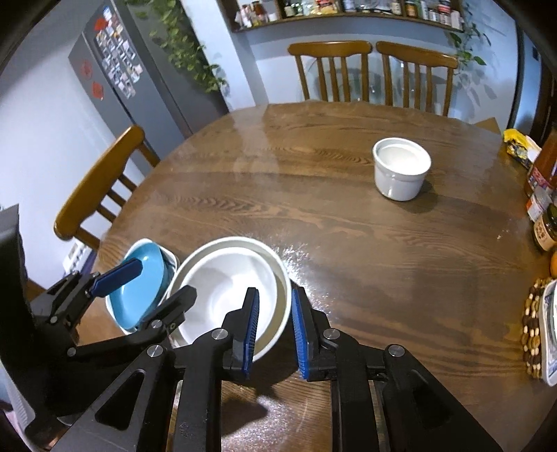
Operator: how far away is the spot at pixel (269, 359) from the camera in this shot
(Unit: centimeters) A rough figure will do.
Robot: about 20 cm
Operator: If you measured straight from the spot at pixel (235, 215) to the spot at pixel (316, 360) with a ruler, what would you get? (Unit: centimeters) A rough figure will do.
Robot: about 28 cm
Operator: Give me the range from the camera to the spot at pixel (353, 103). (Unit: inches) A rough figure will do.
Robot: about 18 in
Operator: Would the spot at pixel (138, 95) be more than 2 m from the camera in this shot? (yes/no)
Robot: no
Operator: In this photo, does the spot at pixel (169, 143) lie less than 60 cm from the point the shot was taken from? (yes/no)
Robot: no
